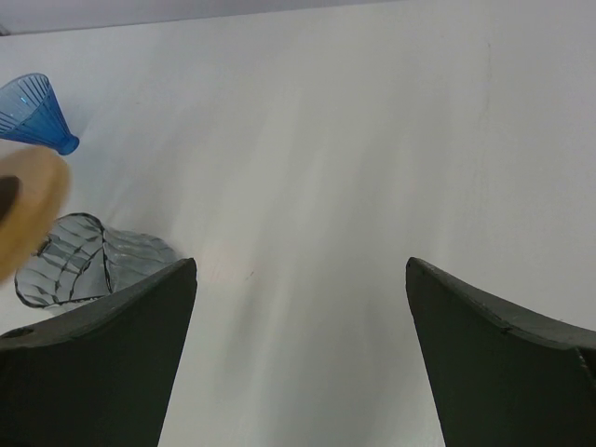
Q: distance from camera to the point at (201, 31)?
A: ~53.1cm.
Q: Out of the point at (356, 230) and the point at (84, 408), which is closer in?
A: The point at (84, 408).
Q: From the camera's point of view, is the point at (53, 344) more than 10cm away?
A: Nope.
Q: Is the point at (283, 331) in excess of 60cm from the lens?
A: Nope.
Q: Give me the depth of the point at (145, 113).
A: ~47.2cm.
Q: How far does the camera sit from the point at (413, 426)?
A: ~24.1cm.
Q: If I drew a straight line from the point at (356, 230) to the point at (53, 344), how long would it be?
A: ~26.9cm.
